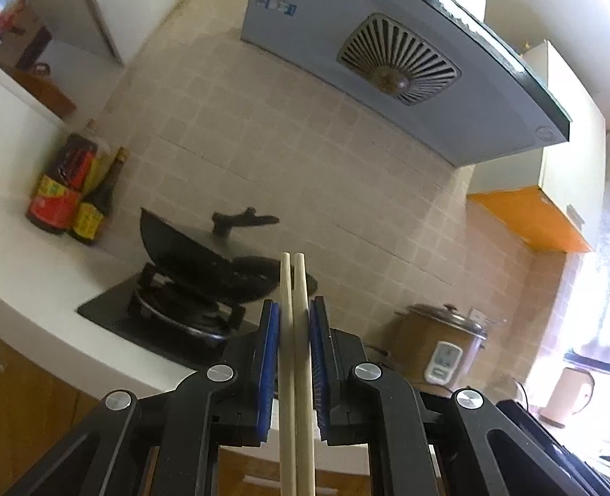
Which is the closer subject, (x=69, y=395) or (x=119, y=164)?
(x=69, y=395)

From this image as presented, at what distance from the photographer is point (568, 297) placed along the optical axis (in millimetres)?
1116

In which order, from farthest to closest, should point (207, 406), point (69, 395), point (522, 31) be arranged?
point (522, 31) → point (69, 395) → point (207, 406)

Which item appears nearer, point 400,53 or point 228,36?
point 400,53

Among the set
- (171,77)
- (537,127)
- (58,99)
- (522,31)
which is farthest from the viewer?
(522,31)

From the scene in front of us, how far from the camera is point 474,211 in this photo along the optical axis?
1.171m

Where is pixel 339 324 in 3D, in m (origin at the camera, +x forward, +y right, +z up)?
(1.022, 0.109, -0.242)

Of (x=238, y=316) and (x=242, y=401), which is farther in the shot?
(x=238, y=316)

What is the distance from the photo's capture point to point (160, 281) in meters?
0.628

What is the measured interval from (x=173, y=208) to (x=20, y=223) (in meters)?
0.433

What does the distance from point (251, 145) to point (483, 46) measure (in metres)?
0.684

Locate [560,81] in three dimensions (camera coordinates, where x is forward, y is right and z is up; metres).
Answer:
(0.881, 1.022, 0.632)

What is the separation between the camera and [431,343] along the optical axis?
2.802 feet

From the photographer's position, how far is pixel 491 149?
36.08 inches

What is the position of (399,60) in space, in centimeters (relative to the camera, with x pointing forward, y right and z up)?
(74.1, 25.3, 48.6)

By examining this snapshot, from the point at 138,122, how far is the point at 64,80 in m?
0.308

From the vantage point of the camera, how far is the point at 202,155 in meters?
0.883

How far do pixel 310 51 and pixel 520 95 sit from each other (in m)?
0.617

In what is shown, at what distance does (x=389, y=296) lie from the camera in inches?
42.15

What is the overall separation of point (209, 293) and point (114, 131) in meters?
0.613

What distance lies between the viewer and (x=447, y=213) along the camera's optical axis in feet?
3.711

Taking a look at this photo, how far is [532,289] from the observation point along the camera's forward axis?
1.237 meters

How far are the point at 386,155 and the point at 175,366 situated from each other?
3.016 ft
